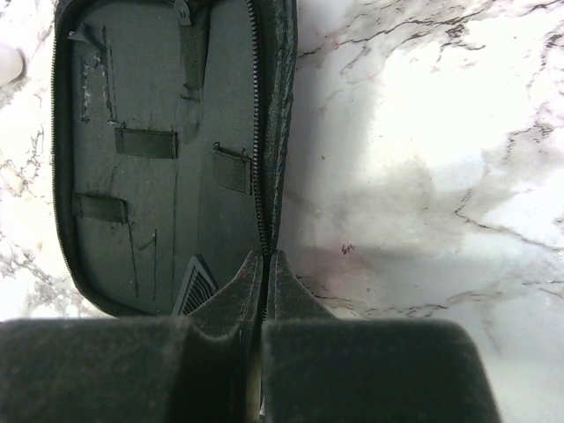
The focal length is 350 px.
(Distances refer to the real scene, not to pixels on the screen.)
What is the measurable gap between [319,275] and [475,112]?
98 mm

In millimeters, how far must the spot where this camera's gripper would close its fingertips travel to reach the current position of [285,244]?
34

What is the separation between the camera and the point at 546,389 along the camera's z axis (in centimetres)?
12.6

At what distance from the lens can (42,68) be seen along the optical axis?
0.995 ft

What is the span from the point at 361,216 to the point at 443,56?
0.07 meters

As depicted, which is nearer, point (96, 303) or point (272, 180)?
point (272, 180)

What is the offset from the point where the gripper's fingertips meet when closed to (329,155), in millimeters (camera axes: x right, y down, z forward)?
(27, -46, 11)

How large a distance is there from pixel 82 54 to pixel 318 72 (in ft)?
0.50

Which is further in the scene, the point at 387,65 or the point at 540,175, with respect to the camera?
the point at 387,65

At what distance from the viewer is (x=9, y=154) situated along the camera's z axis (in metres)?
0.38

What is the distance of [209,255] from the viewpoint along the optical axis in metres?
0.19

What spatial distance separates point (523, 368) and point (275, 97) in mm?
141

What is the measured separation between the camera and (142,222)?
217 mm

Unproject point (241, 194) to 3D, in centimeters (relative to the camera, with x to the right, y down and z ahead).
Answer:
(-2.0, -0.9, 16.4)

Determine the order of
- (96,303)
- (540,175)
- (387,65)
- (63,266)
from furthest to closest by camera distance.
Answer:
(63,266), (96,303), (387,65), (540,175)

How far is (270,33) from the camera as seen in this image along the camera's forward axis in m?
0.14

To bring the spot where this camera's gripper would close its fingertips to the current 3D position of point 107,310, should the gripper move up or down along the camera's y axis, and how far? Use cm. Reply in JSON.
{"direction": "down", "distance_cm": 5.0}

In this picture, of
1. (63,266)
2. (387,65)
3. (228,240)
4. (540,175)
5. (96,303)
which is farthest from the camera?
(63,266)

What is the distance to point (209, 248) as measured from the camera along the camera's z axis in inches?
7.46

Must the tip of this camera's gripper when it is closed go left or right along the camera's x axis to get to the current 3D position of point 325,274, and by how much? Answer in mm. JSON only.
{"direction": "right", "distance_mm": 26}

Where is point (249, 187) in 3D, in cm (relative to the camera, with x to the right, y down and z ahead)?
(-1.6, -1.2, 15.7)

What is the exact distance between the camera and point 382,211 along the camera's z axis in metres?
0.15

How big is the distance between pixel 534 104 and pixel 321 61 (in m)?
0.08

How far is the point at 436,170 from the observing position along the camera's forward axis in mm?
135

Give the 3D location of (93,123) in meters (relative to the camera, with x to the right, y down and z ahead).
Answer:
(-0.121, -0.057, 0.218)

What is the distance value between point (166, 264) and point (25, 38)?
0.883 feet

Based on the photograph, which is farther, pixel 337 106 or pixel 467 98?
pixel 337 106
